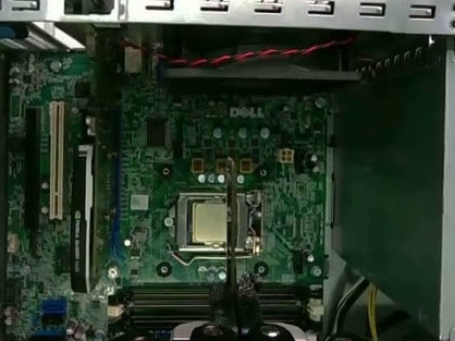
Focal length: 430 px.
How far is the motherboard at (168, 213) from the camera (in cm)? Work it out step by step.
Physical span: about 24.3 cm
Edges: (8, 208), (324, 219)
Span in the image = sqrt((324 - 8)^2 + (219 - 208)^2) = 316 px
Distance from the camera = focal length * physical span / span in the image = 430 * 24.3 / 316 = 33.1 cm
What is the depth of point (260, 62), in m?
0.189
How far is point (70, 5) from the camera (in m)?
0.172
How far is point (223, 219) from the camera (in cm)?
32.7
